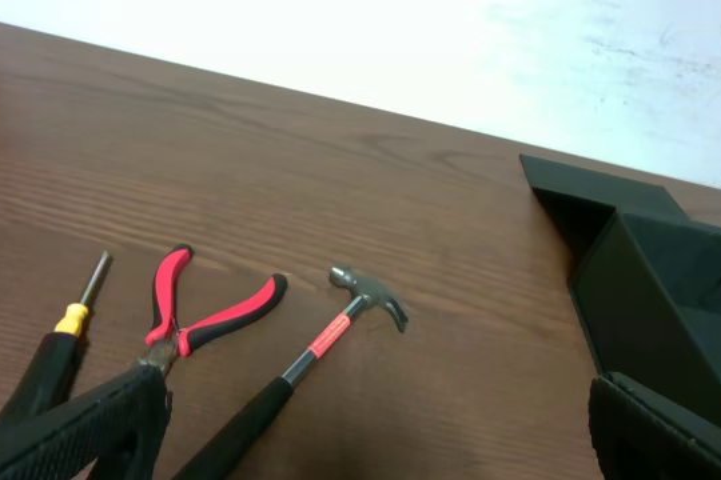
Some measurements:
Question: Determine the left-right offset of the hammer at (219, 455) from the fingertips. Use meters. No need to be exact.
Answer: 0.08 m to the left.

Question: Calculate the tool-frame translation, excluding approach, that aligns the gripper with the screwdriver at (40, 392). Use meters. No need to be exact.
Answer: 0.16 m to the left, 0.08 m down.

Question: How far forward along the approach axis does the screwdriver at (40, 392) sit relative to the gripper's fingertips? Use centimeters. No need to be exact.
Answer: 8 cm.

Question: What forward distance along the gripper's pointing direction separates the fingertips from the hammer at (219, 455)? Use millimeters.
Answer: 68 mm.

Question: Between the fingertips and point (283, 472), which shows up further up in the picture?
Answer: The fingertips.

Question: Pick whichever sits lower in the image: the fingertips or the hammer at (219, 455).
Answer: The hammer at (219, 455).

